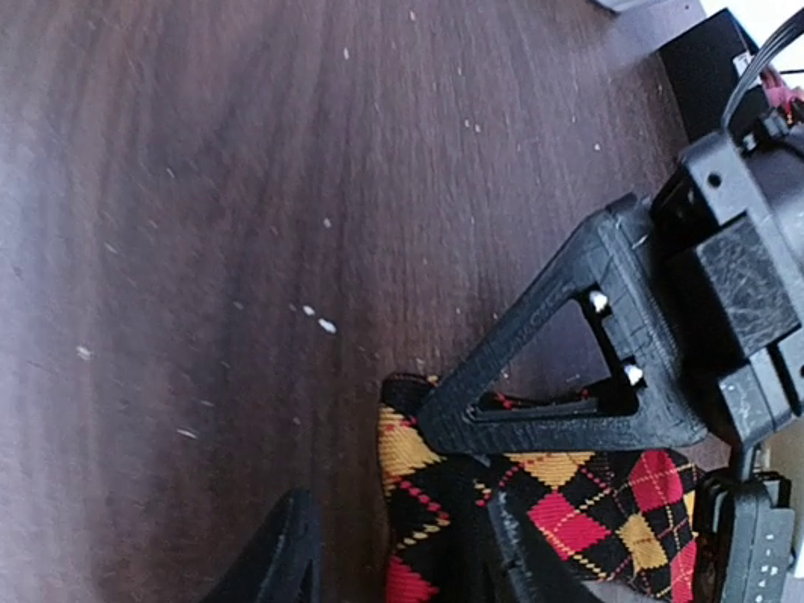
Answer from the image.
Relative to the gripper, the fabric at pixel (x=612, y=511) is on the right.
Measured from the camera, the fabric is 7.0 inches away.
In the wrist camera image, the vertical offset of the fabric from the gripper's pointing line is 3.5 inches down.
